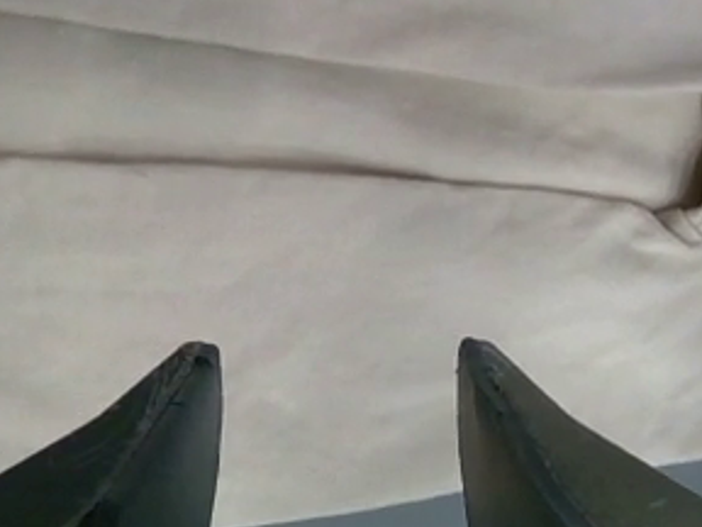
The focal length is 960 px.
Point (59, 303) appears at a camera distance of 220 millimeters.
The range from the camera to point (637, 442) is 348 millimeters.
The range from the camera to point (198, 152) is 222 millimeters.
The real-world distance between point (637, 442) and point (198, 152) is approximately 208 millimeters.
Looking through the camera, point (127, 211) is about 218 millimeters away.
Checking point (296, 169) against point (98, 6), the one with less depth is point (98, 6).
